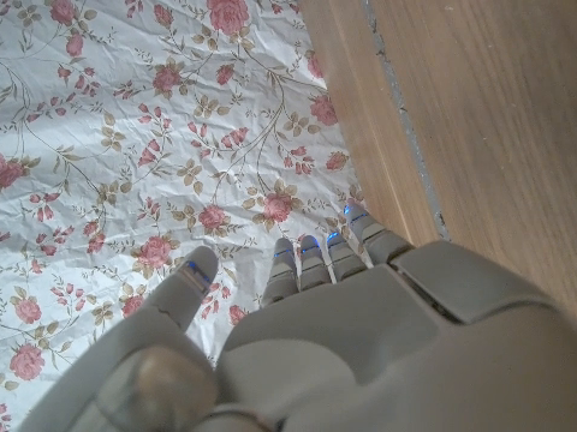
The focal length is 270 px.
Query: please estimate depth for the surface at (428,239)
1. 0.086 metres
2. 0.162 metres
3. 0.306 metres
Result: 3
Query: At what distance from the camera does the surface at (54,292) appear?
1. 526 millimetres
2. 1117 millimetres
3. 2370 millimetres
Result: 1
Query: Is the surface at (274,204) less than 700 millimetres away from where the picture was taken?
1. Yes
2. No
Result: 1
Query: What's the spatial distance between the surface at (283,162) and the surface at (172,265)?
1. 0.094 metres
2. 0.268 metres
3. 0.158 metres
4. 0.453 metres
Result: 2
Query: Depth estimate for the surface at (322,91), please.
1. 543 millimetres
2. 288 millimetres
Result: 1
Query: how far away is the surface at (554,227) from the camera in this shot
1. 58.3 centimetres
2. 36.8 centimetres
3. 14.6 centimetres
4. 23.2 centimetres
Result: 3
